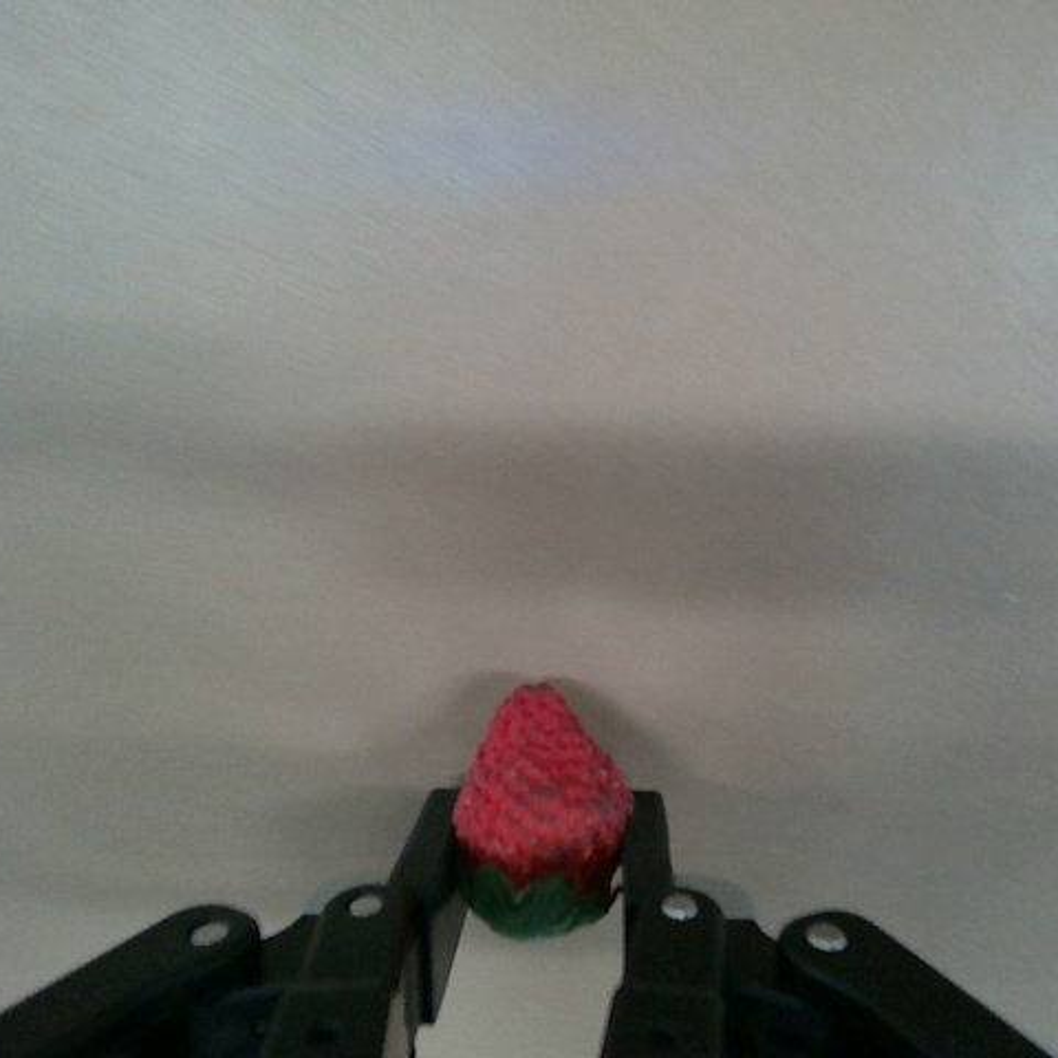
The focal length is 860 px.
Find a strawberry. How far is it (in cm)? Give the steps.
Position in the image: (543, 810)
Endpoints: (515, 934), (566, 706)
Apparent span = sqrt((566 - 515)^2 + (934 - 706)^2) = 234 px
True span: about 3.8 cm
Depth = focal length * true span / apparent span = 860 * 3.8 / 234 = 14.0 cm
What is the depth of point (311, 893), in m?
0.168
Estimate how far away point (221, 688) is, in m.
0.156
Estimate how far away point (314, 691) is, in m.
0.157
